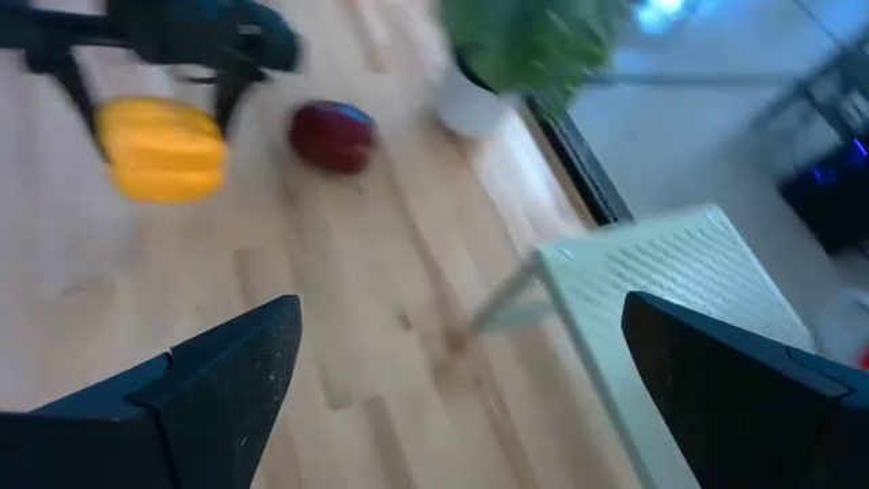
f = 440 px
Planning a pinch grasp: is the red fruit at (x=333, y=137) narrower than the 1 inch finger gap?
nope
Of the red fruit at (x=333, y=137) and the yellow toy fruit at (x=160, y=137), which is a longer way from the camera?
the red fruit
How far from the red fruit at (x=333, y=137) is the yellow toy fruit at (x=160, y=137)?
0.147 metres
